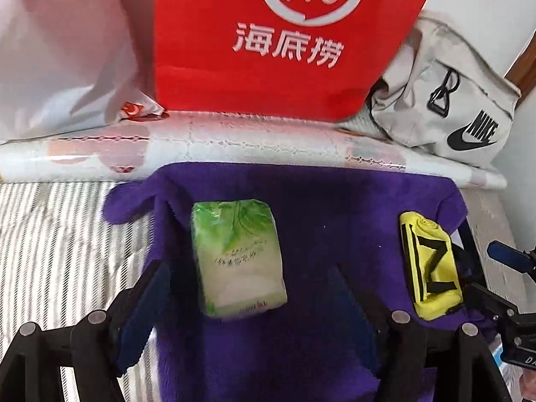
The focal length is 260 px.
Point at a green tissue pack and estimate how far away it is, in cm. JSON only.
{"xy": [238, 256], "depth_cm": 16.1}
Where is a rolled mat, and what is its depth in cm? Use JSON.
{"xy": [211, 147], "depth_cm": 18.8}
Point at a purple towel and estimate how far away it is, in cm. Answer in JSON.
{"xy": [321, 207], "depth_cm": 21.6}
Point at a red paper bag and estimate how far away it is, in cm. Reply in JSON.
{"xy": [287, 6], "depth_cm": 16.1}
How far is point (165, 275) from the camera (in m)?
0.11
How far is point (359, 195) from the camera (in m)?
0.22
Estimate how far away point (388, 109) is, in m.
0.29
